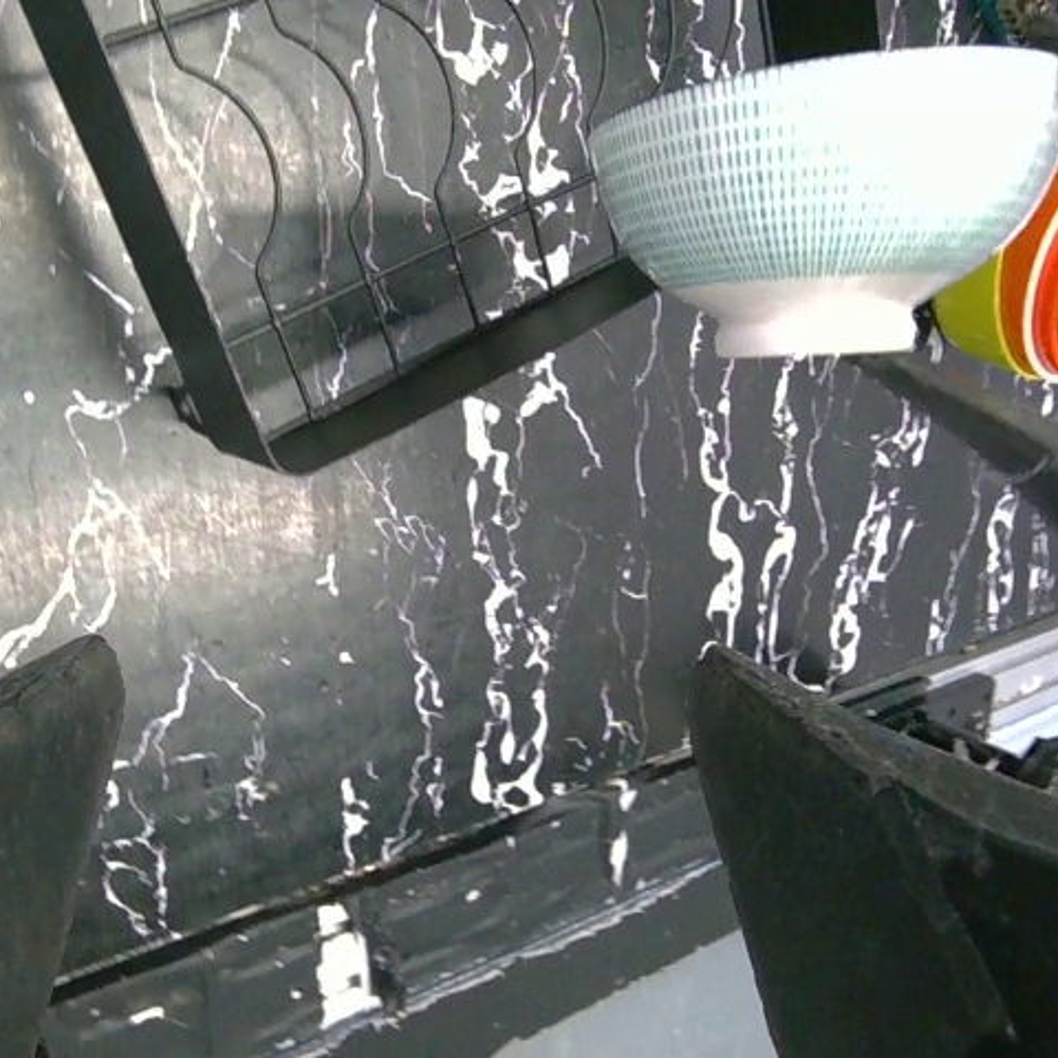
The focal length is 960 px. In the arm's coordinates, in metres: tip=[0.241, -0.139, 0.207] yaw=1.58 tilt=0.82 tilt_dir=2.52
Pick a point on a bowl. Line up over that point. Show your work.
Bowl: at (821, 186)
Going straight down, the gripper lands at: (91, 470)
Gap right in the image ~ 0.108 m
Gap up in the image ~ 0.076 m
Image right, in the arm's axes = (cos(yaw), sin(yaw)) = (cos(1.58), sin(1.58)) = (-0.009, 1.000)
Image up, in the arm's axes = (-sin(yaw), cos(yaw)) = (-1.000, -0.009)
Move = gap right * image right + gap up * image up = 0.108 * (-0.009, 1.000) + 0.076 * (-1.000, -0.009) = (-0.077, 0.107) m
Target = tip + move = (0.241, -0.139) + (-0.077, 0.107) = (0.164, -0.032) m
Distance to move = sqrt((-0.077)**2 + 0.107**2) = 0.132 m
Already lined up (within 0.02 m)? 0.132 >= 0.02, so no
